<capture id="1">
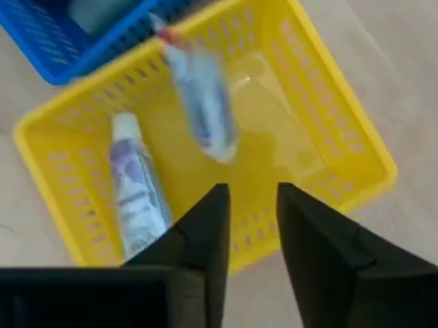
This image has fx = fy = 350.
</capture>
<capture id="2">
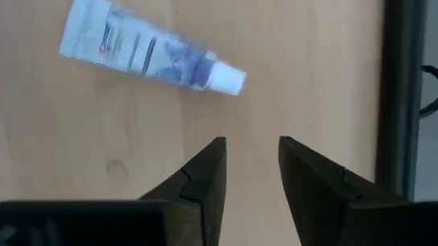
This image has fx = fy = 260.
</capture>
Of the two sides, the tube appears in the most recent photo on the left.
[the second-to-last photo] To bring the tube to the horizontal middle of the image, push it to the right.
